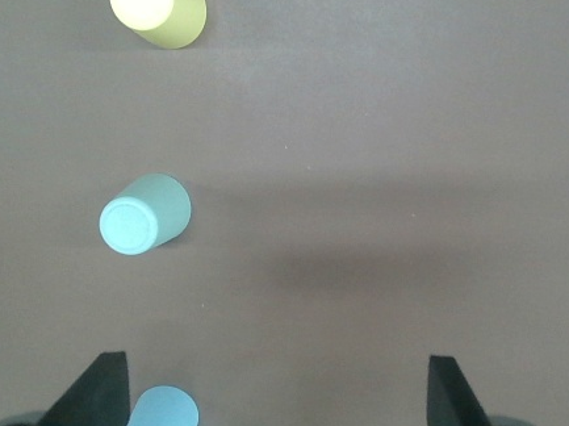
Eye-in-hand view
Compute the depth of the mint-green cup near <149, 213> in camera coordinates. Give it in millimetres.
471 mm
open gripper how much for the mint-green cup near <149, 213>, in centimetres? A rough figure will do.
6 cm
